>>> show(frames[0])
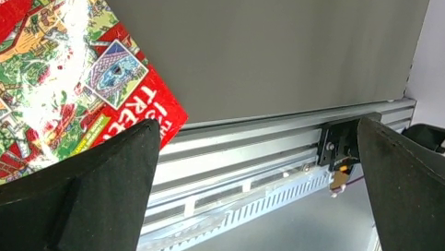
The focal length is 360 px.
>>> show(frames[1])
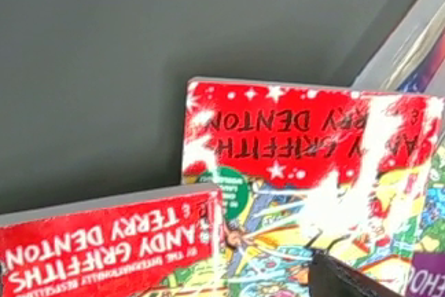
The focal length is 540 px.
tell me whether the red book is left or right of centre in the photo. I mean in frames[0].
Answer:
left
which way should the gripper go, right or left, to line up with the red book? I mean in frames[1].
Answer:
right
